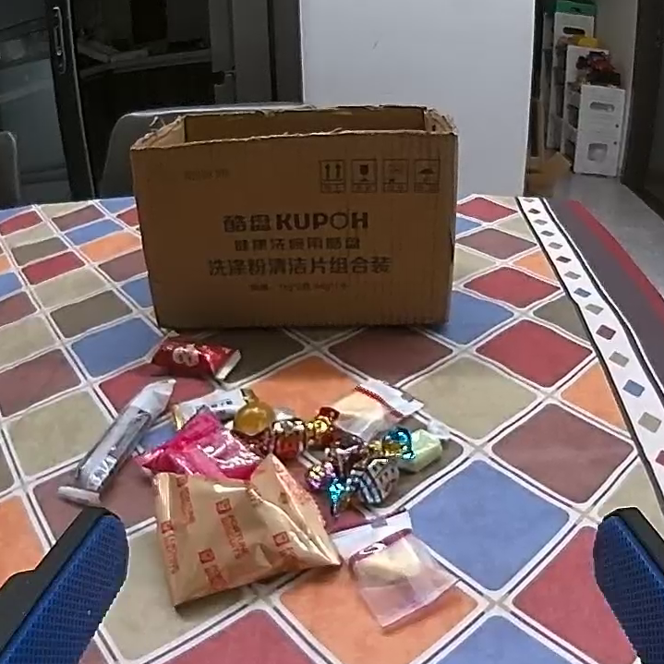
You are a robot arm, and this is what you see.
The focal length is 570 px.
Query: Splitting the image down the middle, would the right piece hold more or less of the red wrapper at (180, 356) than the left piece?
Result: Less.
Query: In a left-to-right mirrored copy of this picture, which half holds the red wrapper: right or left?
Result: Right.
